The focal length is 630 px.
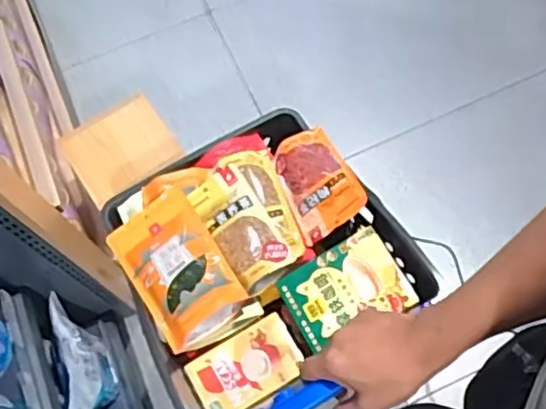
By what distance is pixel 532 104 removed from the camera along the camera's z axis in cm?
162.4

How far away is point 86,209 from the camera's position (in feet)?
4.554

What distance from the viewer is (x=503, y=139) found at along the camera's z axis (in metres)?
1.619

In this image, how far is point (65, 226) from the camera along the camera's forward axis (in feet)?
3.600

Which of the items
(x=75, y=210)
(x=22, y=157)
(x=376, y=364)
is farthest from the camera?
(x=75, y=210)

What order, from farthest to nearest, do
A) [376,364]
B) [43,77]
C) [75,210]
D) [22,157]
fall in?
[43,77] > [75,210] > [22,157] > [376,364]

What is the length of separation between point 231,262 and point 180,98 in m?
0.932

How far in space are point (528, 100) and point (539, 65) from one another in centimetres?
11.5

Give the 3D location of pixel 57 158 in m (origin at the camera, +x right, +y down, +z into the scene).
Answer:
(-0.468, -0.099, 1.402)

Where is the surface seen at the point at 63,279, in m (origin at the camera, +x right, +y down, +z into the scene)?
(-0.379, 0.135, 1.167)

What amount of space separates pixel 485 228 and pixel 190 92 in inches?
33.90

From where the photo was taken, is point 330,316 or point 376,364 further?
point 330,316

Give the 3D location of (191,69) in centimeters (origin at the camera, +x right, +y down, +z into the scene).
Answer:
(-21.9, -36.4, 171.4)

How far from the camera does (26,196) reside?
96.0cm

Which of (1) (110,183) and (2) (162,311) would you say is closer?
(2) (162,311)

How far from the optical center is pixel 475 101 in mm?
1629

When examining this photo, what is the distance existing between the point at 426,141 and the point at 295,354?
0.877 meters

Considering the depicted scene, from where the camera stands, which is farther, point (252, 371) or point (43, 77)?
point (43, 77)

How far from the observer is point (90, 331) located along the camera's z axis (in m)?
1.312

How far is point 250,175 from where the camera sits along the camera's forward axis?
98.6 centimetres

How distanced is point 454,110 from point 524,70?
23.5 centimetres

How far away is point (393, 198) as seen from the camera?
154.3 centimetres

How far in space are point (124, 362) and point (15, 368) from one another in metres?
0.351
